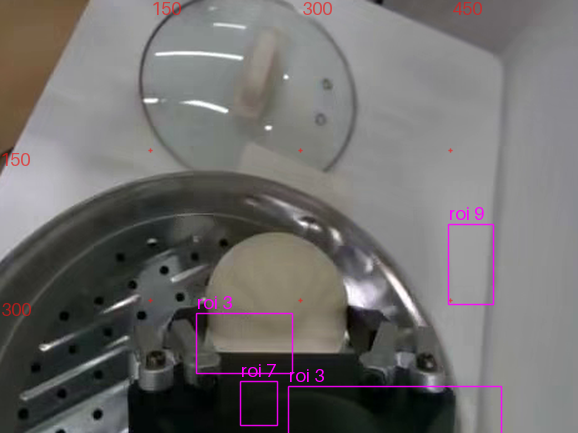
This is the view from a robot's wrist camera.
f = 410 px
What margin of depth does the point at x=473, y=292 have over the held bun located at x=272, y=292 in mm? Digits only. 321
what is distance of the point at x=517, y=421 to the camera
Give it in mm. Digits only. 452
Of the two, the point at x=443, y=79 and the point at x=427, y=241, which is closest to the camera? point at x=427, y=241
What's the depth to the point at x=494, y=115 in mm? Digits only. 631
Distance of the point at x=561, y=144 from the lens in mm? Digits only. 522
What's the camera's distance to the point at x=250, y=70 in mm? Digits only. 463
